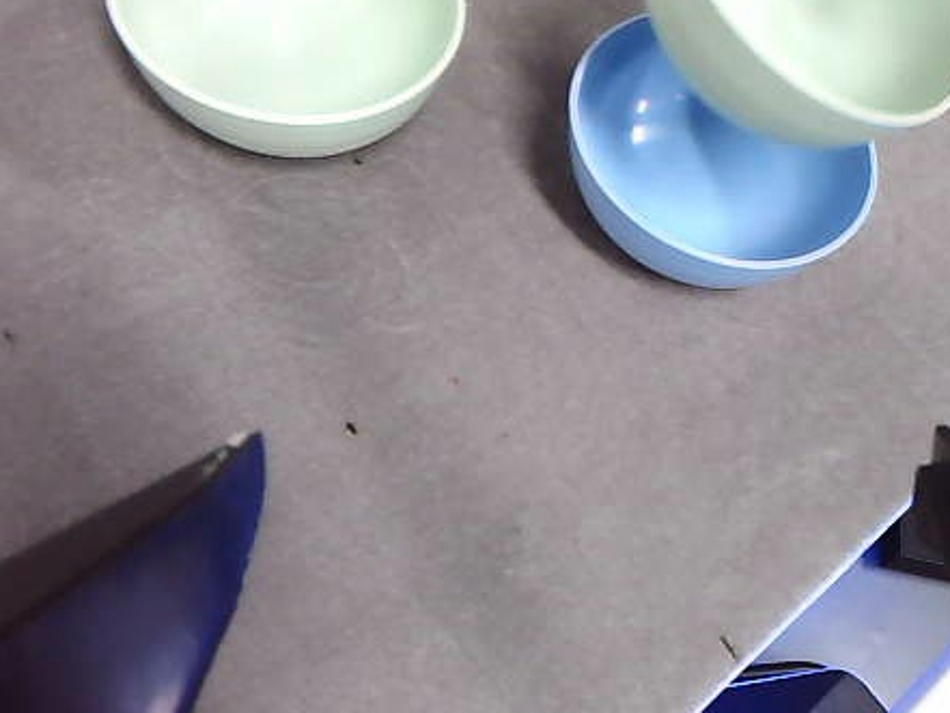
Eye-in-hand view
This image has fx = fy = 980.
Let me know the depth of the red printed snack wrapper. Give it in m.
There isn't a red printed snack wrapper in this view.
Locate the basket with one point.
I can't see the basket here.
